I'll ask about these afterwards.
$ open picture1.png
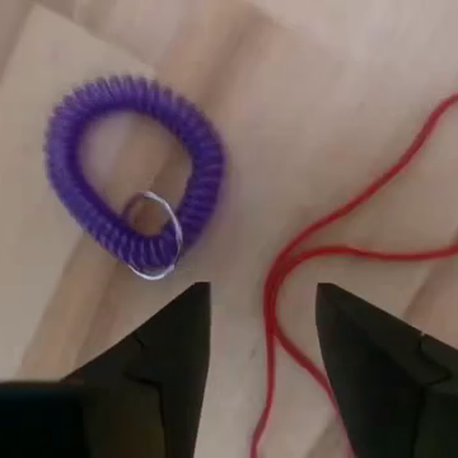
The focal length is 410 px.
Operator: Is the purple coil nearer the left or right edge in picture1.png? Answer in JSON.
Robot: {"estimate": "left"}
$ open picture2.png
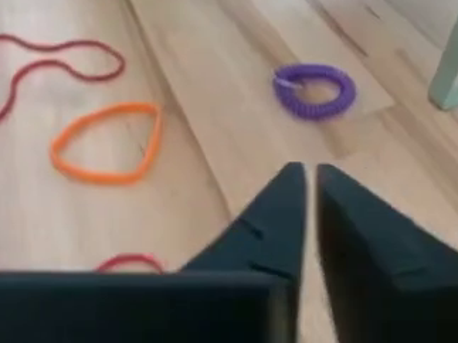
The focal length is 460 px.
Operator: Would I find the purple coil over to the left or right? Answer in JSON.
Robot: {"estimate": "right"}
